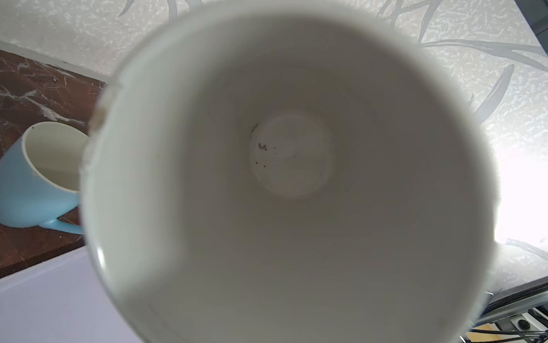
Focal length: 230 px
Q: distance camera pixel [439, 30]
Answer in centimeters.
A: 71.2
Q: So how far away from us is pixel [424, 26] in this picture (centimeters)?
A: 71.7
Q: From the camera, how far is the plain light-blue mug located at [30, 179] (centimeters)?
A: 20.4
Q: Between the plain light-blue mug located at [30, 179] and pixel [25, 2], what's the distance (centimeters)?
A: 32.4
